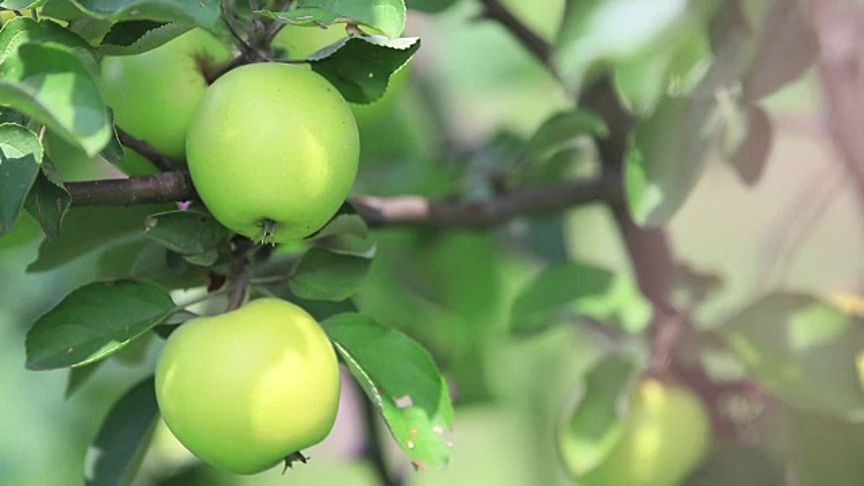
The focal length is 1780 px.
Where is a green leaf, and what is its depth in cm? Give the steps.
Location: (397, 385)
Edge pixels: (346, 313), (448, 456)
Size in pixels = sqrt((448 - 346)**2 + (456 - 313)**2) = 176 px
Real size ~ 6.9 cm
Depth = focal length * real size / size in pixels = 1780 * 6.9 / 176 = 69.8 cm
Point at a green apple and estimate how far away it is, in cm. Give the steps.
Location: (249, 385)
Edge pixels: (159, 407), (338, 365)
Size in pixels = sqrt((338 - 159)**2 + (407 - 365)**2) = 184 px
Real size ~ 6.8 cm
Depth = focal length * real size / size in pixels = 1780 * 6.8 / 184 = 65.8 cm
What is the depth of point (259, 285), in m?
0.73
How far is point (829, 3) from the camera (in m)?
0.87
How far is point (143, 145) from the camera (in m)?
0.68
